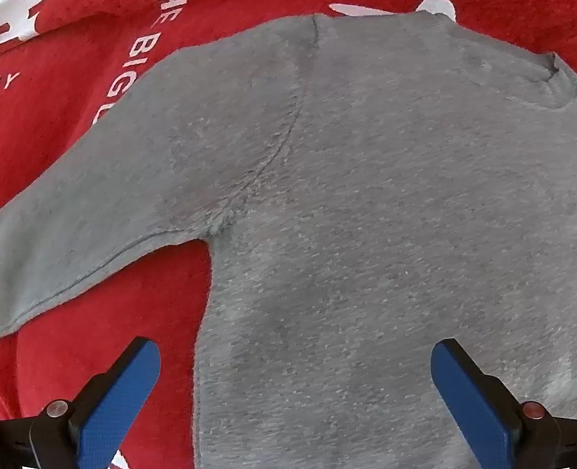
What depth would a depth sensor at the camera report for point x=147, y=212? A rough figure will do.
Its depth is about 182mm.

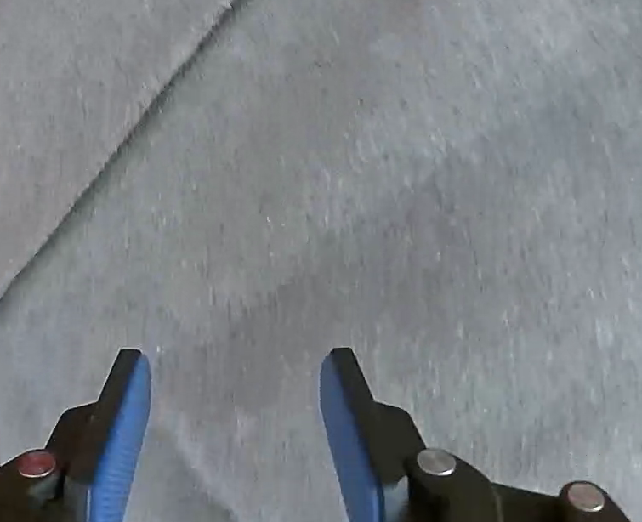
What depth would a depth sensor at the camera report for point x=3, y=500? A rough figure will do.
Its depth is about 62mm.

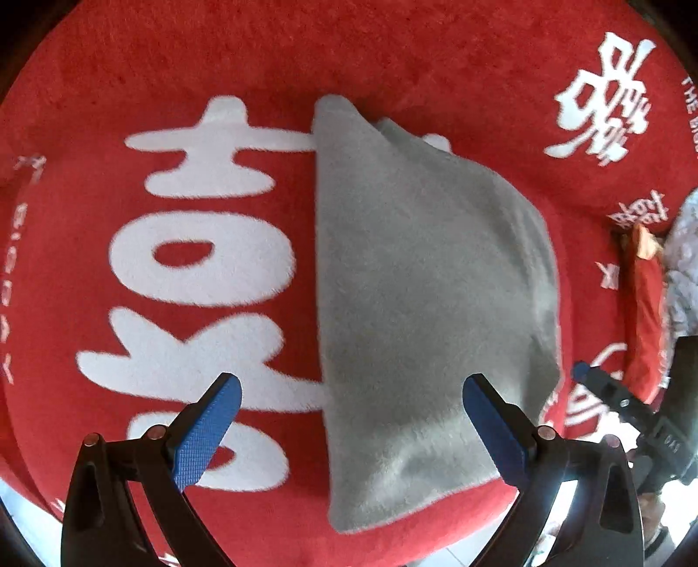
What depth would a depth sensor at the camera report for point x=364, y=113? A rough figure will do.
Its depth is about 181mm.

